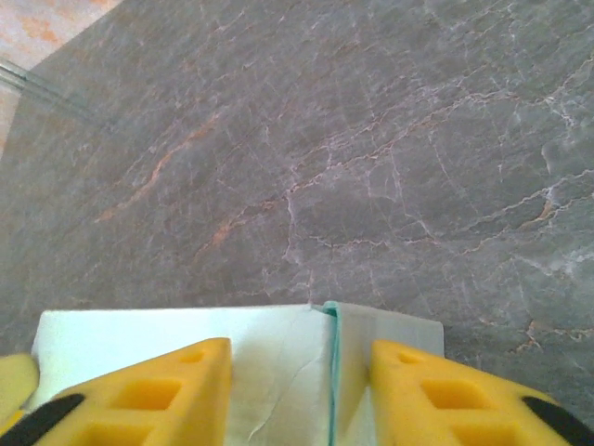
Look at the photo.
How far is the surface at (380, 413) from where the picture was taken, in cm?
Around 8.5 centimeters

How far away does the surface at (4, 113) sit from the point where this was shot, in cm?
Around 63.5 centimeters

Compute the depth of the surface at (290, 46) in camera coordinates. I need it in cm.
Around 27.2 centimeters

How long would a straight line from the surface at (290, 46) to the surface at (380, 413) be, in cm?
Around 25.8 centimeters

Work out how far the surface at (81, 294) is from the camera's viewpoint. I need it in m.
Around 0.346 meters

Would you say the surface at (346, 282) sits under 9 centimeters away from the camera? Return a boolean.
False

